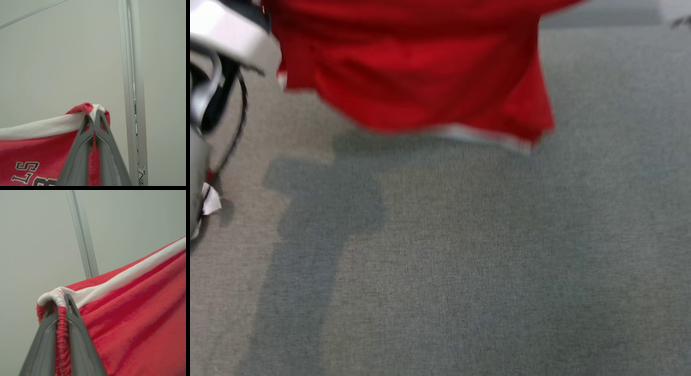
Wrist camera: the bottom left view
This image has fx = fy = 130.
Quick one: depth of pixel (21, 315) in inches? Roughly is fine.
I'd estimate 16 inches.
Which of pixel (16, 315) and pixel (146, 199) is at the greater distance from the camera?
Pixel (146, 199) is the farther one.
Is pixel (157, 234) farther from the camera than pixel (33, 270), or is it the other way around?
Pixel (157, 234) is more distant.
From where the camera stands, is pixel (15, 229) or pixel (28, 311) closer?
That would be pixel (15, 229).
